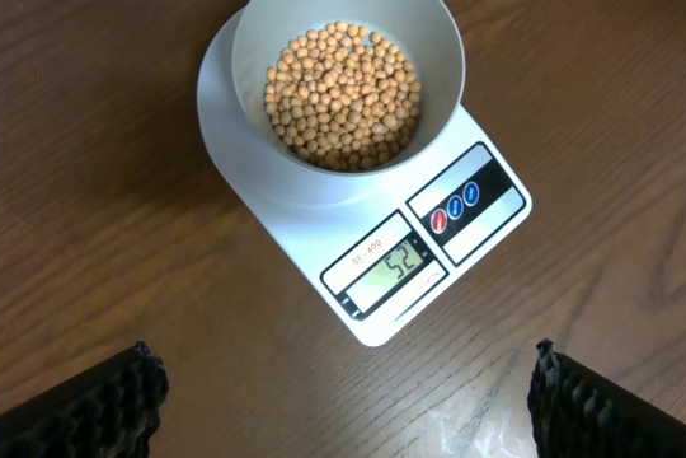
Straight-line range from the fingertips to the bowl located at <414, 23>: 21.0 centimetres.
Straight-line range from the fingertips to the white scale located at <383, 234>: 17.3 centimetres.
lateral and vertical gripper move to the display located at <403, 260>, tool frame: 3.4 centimetres right, then 6.2 centimetres down.
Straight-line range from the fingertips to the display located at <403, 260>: 17.6 centimetres.
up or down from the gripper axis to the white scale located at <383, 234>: Down.
